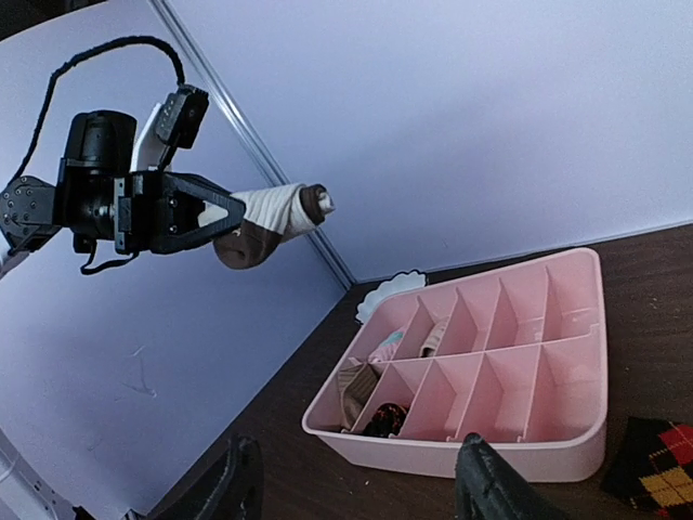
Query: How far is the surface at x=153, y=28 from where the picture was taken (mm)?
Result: 655 millimetres
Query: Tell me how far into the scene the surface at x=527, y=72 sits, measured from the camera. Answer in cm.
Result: 41.8 centimetres
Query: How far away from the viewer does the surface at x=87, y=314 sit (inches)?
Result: 21.1 inches
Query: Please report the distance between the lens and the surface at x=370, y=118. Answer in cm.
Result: 61.8 centimetres
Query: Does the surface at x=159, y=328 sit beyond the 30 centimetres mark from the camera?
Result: yes
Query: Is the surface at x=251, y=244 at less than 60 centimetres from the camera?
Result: yes
